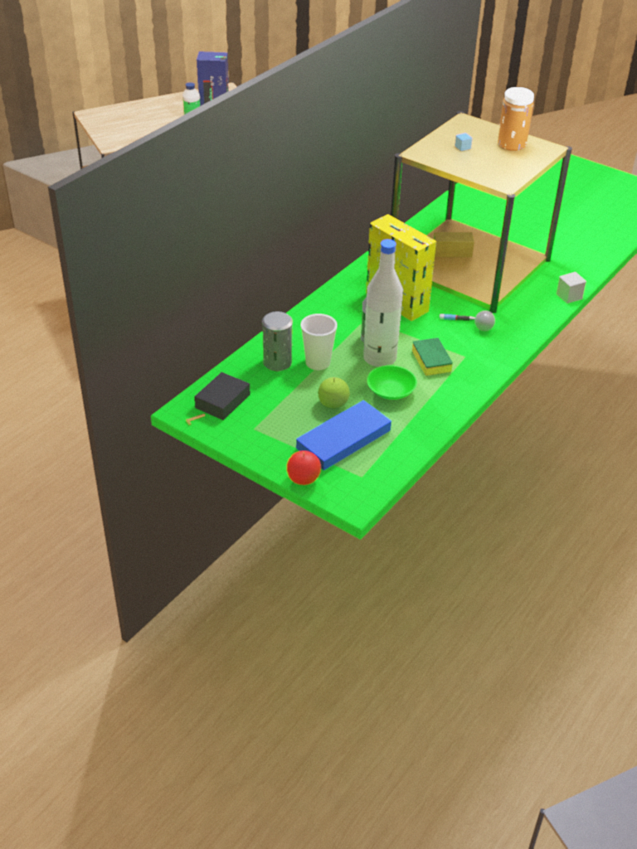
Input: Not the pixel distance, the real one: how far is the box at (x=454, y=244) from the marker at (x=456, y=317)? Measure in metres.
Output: 0.26 meters
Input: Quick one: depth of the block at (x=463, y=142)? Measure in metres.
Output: 2.55 meters
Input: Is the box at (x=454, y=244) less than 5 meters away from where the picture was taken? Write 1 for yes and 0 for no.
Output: 1
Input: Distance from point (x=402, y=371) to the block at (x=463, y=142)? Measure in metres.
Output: 0.58 meters
